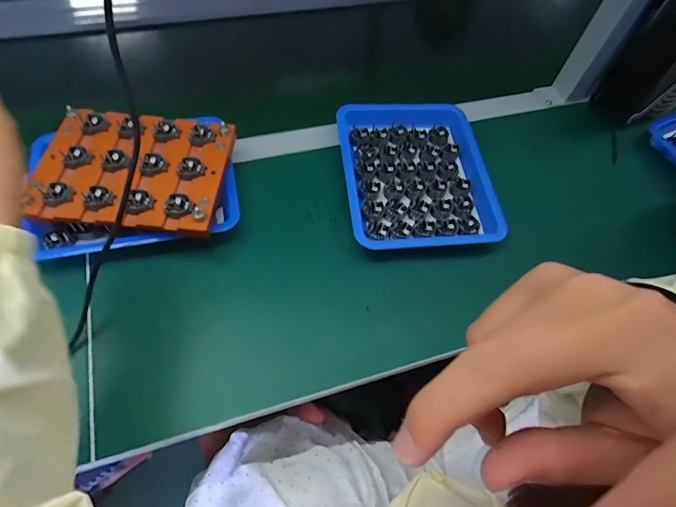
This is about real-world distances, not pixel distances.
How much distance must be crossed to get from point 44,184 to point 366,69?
1110mm

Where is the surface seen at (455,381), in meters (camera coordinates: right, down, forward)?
(0.034, 0.037, 0.120)

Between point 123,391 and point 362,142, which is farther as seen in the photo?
point 362,142

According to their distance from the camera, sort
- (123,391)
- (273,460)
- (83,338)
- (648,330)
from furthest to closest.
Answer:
(273,460) > (123,391) > (83,338) > (648,330)

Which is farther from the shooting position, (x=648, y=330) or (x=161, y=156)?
(x=161, y=156)

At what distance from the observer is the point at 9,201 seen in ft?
0.836

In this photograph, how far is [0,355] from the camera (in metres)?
0.221

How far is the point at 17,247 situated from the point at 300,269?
266 millimetres

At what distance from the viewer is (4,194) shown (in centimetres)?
25.2

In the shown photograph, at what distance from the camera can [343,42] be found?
1260 millimetres

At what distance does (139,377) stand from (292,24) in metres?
1.194

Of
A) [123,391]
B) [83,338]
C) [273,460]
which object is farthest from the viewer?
[273,460]

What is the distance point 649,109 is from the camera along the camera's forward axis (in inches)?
23.63

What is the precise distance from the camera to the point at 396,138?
0.538 metres

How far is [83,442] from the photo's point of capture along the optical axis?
344 millimetres

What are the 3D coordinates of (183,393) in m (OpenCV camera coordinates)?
(-0.168, 0.153, 0.445)

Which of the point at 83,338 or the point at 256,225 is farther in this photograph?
the point at 256,225

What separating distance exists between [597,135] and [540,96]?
10.3cm

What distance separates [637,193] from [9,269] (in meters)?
0.783

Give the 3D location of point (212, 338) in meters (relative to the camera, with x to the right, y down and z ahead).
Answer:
(-0.141, 0.096, 0.460)

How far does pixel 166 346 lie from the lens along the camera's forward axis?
1.471 ft

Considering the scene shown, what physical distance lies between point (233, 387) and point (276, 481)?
0.122 m

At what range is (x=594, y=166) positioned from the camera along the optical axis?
2.148ft
